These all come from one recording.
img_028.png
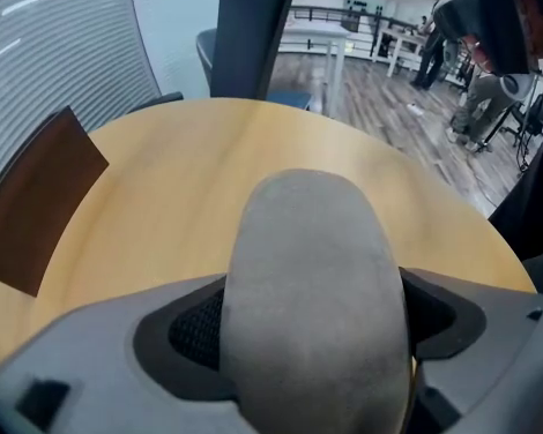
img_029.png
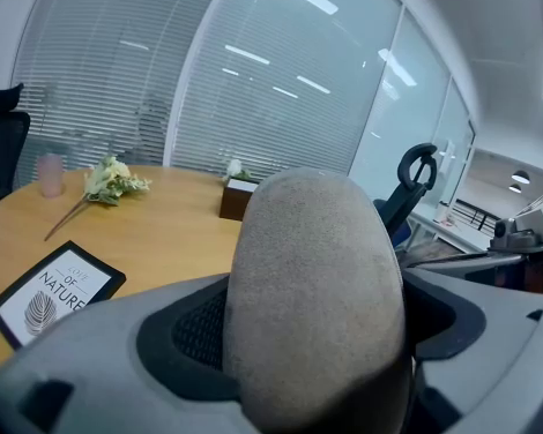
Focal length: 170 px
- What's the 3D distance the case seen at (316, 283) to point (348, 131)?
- 44.7 in
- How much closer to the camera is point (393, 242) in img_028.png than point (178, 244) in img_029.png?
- 10.5 in
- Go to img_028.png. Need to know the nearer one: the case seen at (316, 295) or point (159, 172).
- the case seen at (316, 295)
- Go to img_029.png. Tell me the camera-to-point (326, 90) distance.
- 30.7 in
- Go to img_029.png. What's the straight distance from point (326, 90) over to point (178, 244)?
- 39.0 in
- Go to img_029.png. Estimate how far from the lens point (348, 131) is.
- 37.1 in
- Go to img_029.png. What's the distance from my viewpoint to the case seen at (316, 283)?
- 2.8 in
